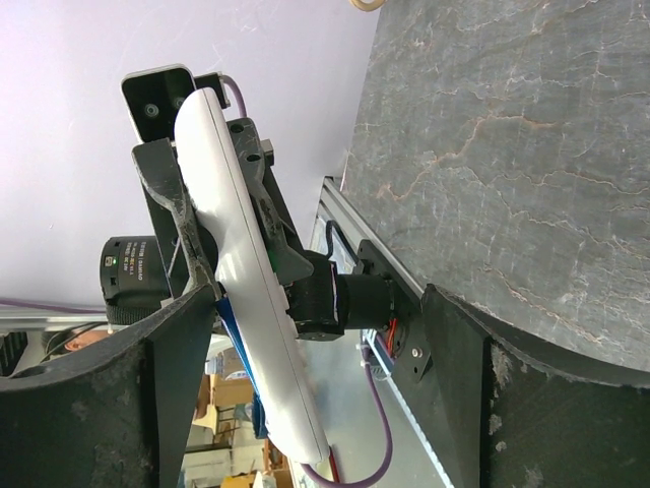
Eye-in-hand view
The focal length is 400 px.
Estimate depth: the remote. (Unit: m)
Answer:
I'd estimate 0.137 meters.
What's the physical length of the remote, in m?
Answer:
Best guess, 0.136 meters.
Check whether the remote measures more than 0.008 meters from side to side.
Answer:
Yes
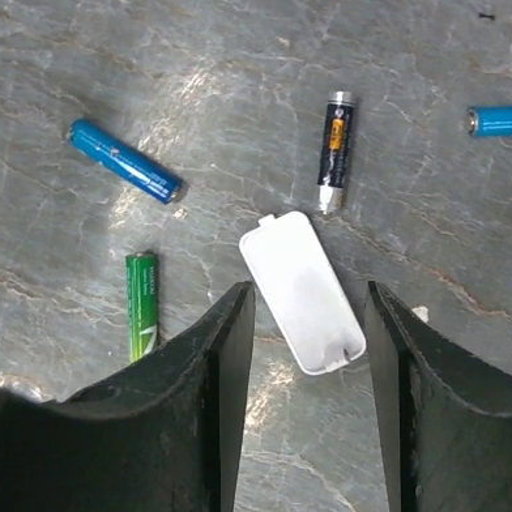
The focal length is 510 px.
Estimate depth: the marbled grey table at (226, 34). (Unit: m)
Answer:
I'd estimate 0.183 meters.
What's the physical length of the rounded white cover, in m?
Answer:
Best guess, 0.064 meters.
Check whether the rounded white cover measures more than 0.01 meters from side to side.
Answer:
Yes
